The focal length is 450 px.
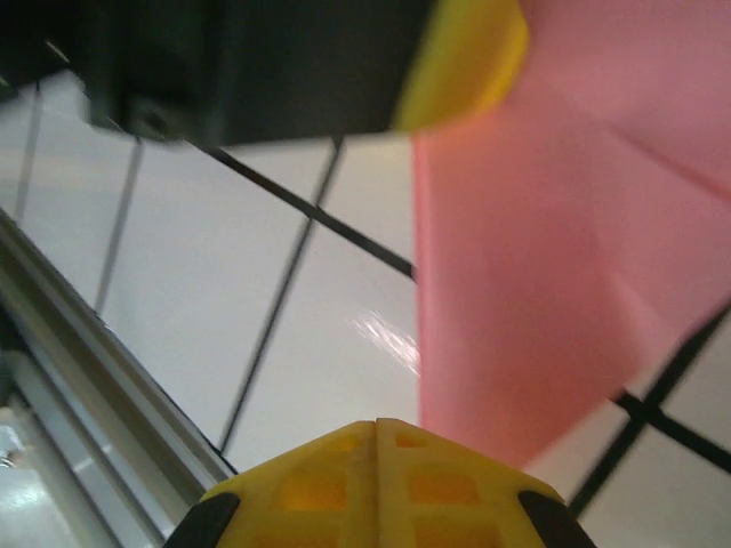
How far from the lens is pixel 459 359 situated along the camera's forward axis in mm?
116

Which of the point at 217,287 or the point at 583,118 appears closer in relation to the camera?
the point at 583,118

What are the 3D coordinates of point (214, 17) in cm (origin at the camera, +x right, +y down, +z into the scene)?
(-2.3, -4.0, 6.8)

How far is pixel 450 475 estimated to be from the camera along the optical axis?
0.07 m

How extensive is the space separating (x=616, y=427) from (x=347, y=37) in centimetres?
9.4

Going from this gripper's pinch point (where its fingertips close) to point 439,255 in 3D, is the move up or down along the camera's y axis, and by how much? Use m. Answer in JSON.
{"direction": "up", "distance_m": 0.041}

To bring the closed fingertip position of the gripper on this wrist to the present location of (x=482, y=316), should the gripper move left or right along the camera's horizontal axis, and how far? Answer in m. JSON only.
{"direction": "right", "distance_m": 0.027}

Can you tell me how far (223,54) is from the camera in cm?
7.2

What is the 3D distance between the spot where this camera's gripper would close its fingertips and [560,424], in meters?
0.04

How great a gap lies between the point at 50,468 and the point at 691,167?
1.030 ft

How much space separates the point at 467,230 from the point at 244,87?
63 millimetres

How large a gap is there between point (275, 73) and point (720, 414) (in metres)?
0.10

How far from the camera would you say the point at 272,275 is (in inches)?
5.94

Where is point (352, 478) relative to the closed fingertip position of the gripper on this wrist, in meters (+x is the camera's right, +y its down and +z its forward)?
(-0.004, -0.004, -0.026)

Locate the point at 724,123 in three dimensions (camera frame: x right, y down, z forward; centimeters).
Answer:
(6.8, -2.9, 8.5)

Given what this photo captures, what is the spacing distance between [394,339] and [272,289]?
1.91 inches

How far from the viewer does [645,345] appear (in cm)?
9.3

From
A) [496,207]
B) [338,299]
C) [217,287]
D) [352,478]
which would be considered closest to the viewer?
[352,478]

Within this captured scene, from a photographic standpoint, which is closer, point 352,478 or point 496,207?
point 352,478

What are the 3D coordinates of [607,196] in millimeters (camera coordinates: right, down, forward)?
(52, -18, 96)

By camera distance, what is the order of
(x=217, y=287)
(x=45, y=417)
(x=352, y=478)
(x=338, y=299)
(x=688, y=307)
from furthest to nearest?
(x=45, y=417), (x=217, y=287), (x=338, y=299), (x=688, y=307), (x=352, y=478)

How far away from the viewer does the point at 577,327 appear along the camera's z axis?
0.329 feet

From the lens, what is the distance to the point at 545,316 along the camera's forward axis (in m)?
0.10

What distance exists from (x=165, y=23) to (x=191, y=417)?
148 millimetres

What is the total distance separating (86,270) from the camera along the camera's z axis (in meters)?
0.22

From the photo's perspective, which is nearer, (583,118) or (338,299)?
(583,118)

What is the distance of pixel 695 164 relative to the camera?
0.287 ft
